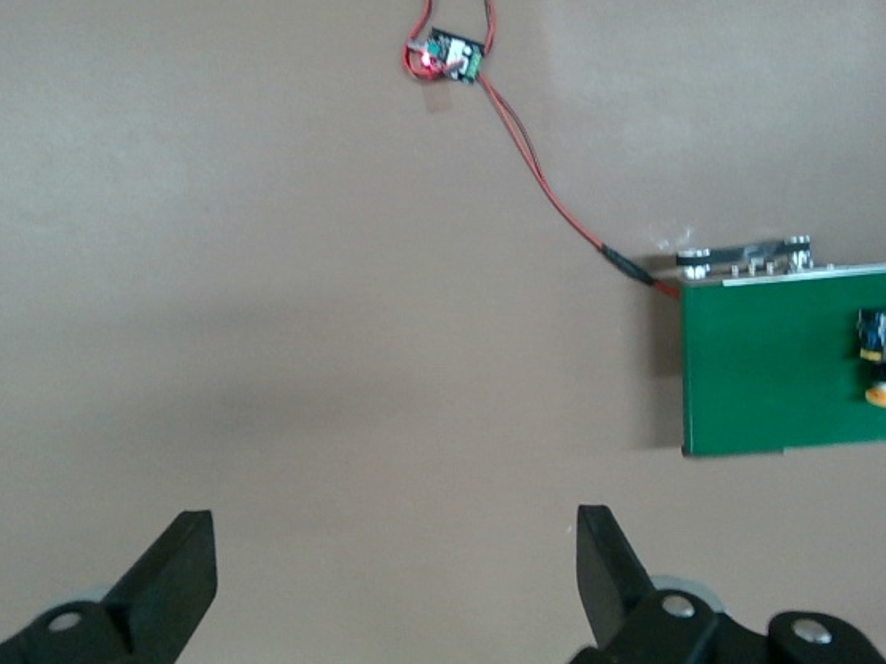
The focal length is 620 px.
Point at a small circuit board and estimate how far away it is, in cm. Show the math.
Pixel: (456, 53)
Opposite edges: (426, 47), (478, 65)
Apparent span = sqrt((478 - 426)^2 + (65 - 47)^2) = 55 px
Actual span: about 4.8 cm
Distance from the camera = focal length * actual span / apparent span = 620 * 4.8 / 55 = 54.1 cm
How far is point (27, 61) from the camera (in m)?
0.549
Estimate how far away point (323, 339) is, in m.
0.587
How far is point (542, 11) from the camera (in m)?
0.534
